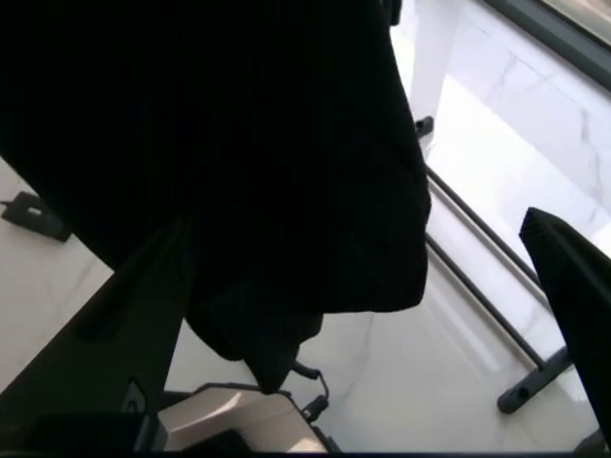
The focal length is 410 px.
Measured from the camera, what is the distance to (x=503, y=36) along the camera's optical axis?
4.858 feet

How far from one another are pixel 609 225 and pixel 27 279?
1.633 meters

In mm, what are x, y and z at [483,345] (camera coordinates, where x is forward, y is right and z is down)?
(1009, 455, 296)

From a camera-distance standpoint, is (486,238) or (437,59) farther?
(437,59)

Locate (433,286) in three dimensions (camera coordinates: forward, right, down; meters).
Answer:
(1.077, 0.347, 0.154)

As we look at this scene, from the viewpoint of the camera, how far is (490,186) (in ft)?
3.987

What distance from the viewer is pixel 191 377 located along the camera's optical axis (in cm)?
99.2

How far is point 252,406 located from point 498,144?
108.0cm

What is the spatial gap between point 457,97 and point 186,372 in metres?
1.204

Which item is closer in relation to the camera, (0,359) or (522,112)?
(0,359)

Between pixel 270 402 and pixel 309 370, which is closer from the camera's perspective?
pixel 270 402

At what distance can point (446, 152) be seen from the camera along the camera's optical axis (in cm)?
128.6

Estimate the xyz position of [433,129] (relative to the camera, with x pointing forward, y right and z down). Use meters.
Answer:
(1.332, 0.429, -0.333)

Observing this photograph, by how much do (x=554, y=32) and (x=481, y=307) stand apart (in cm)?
99.3

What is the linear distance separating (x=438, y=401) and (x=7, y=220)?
1.277 metres

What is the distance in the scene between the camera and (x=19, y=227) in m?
1.197

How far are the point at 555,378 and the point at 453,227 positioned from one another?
1.528ft

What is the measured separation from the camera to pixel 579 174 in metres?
1.201

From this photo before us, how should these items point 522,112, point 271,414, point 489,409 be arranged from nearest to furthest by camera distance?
point 271,414
point 489,409
point 522,112

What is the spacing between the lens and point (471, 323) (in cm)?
103.7

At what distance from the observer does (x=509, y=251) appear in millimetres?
1110

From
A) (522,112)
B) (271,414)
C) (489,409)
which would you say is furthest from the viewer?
(522,112)

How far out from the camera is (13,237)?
118.6cm
